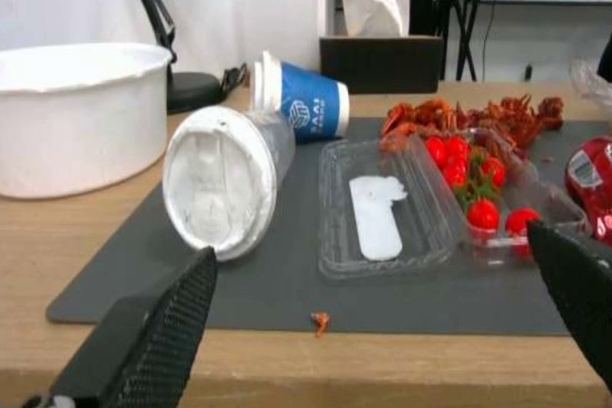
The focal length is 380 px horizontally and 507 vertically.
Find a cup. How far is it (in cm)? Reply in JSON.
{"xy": [229, 158], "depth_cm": 27.6}
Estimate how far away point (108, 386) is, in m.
0.067
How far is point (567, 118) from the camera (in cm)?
60.3
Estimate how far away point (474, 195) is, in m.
0.346
